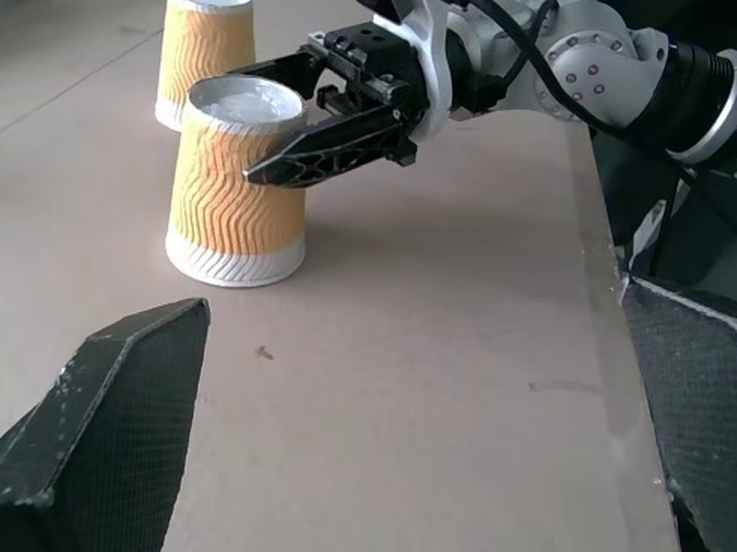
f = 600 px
Input: Is the spot at pixel (275, 210) at a shallower depth than the spot at pixel (556, 170)? True or false?
Output: true
Input: Tell me which of the spot at pixel (363, 264) and the spot at pixel (487, 479) is more distant from the lens. Reply in plain English.
Output: In terms of distance to the camera, between the spot at pixel (363, 264) and the spot at pixel (487, 479) the larger belongs to the spot at pixel (363, 264).
Input: Need to know how much deeper the spot at pixel (258, 261) is than the spot at pixel (731, 333). Reply in plain English.
Output: In this image, the spot at pixel (258, 261) is behind the spot at pixel (731, 333) by roughly 8.7 in.
Input: What's the distance to the spot at pixel (538, 416) from the camera position? Reply in plain English.
Output: From the viewpoint of this photo, the spot at pixel (538, 416) is 10.7 in away.
Input: How much distance lies between the spot at pixel (363, 264) and the spot at pixel (258, 261), point to point? Reply in plain English.
Output: The real-world distance between the spot at pixel (363, 264) and the spot at pixel (258, 261) is approximately 2.5 in.
Input: Measure the straight-line distance from the spot at pixel (275, 210) to the spot at pixel (556, 170). Reply in plain English.
Output: As the crow flies, the spot at pixel (275, 210) to the spot at pixel (556, 170) is 10.5 in.
